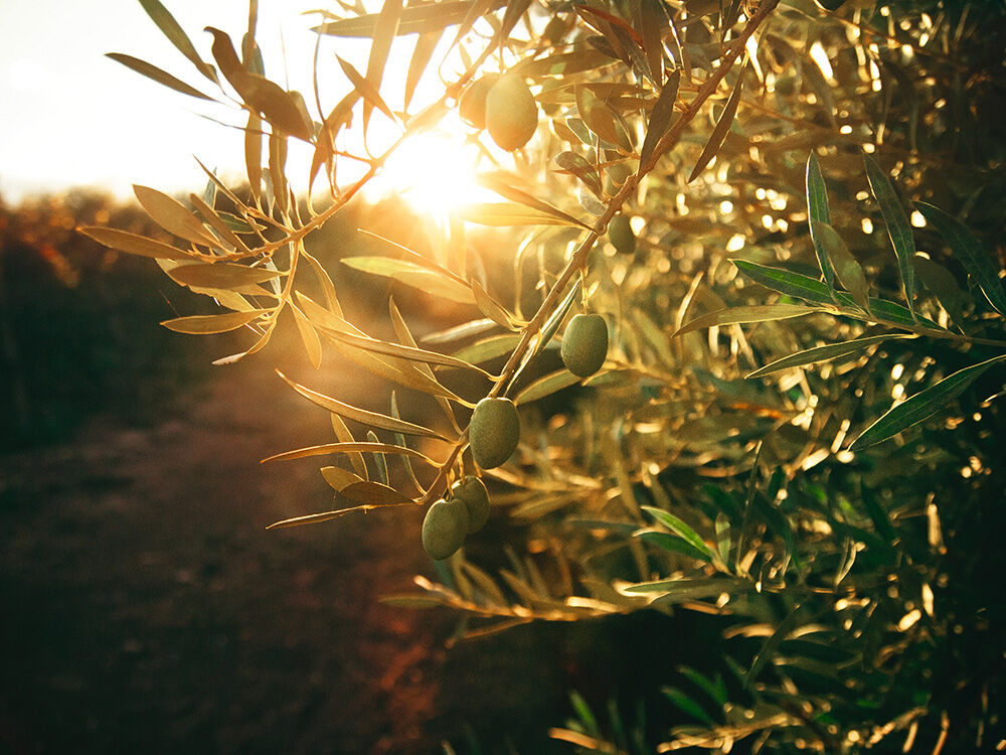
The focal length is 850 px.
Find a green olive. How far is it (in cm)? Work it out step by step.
Location: (511, 113)
Opposite edges: (509, 76), (512, 151)
Size in the image = √((512 - 509)² + (151 - 76)²) = 75 px
Physical size ≈ 2.2 cm
Distance from the camera = focal length · physical size / size in the image = 850 · 2.2 / 75 = 24.9 cm
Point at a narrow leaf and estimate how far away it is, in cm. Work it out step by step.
Location: (399, 349)
Opposite edges: (321, 329), (486, 373)
Size in the image = √((486 - 321)² + (373 - 329)²) = 171 px
Physical size ≈ 5.2 cm
Distance from the camera = focal length · physical size / size in the image = 850 · 5.2 / 171 = 25.8 cm
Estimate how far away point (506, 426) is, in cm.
25.8
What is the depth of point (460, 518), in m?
0.271
